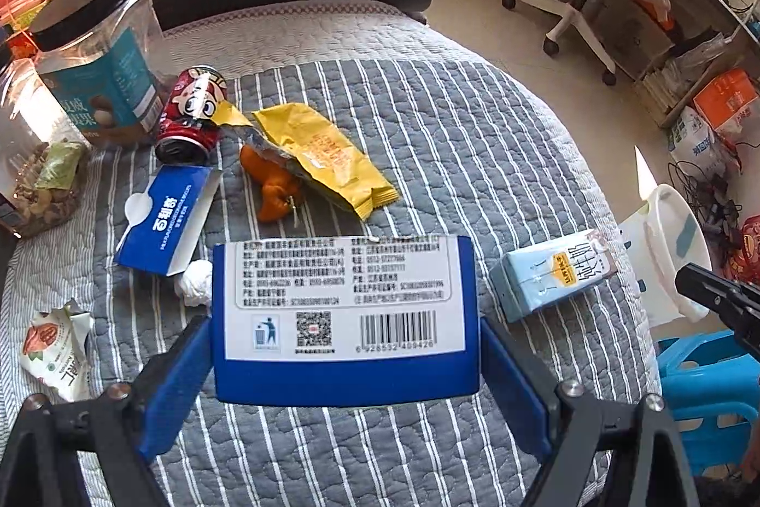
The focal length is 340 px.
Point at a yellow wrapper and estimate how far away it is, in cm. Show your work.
Pixel: (296, 128)
Opposite edges: (274, 107), (382, 205)
Apparent span = √((382 - 274)² + (205 - 107)²) = 146 px
True span ≈ 11.8 cm
Distance = focal length · true span / apparent span = 340 · 11.8 / 146 = 27.5 cm
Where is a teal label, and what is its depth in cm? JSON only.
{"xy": [110, 93], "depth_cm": 20.1}
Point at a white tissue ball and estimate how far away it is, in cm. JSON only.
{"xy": [195, 283], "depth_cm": 21.2}
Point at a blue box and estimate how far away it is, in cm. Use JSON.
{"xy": [362, 320], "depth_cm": 10.4}
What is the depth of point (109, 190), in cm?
25.1
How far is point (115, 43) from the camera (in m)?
0.17
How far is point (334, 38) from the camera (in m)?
0.35
